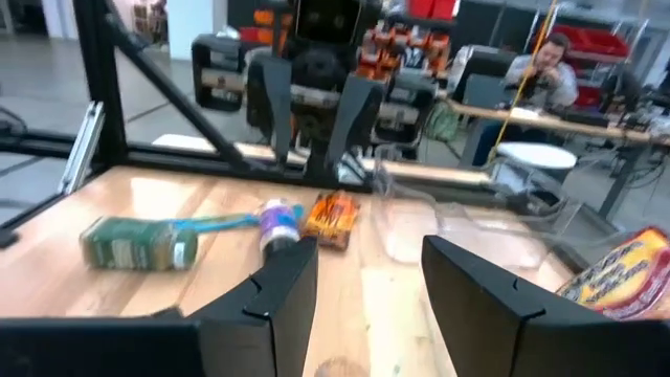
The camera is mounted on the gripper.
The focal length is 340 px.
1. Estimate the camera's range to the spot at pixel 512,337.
6.0 centimeters
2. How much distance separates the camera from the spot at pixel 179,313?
27.1 centimeters
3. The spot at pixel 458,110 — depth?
197.1 centimeters
